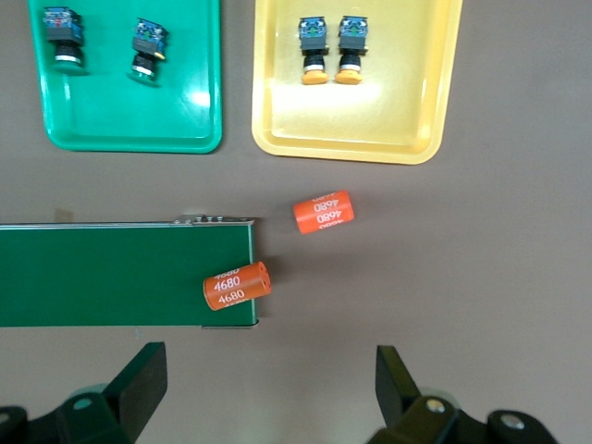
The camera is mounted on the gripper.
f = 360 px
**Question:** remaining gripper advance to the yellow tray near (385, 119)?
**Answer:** Approx. 37.8 centimetres.

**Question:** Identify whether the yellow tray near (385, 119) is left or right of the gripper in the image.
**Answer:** Looks like right.

